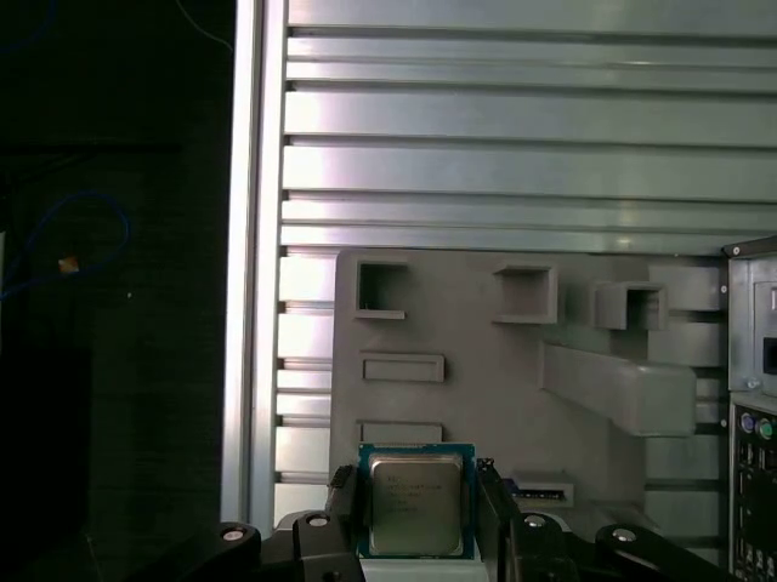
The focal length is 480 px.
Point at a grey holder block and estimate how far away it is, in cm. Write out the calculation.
Position in the image: (629, 393)
Endpoints: (614, 422), (624, 358)
Size in pixels = sqrt((624 - 614)^2 + (422 - 358)^2) = 65 px
True size: about 2.8 cm
Distance = focal length * true size / size in pixels = 480 * 2.8 / 65 = 20.7 cm
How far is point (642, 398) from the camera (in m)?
0.191
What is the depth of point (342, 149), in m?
0.342
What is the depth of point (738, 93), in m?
0.342
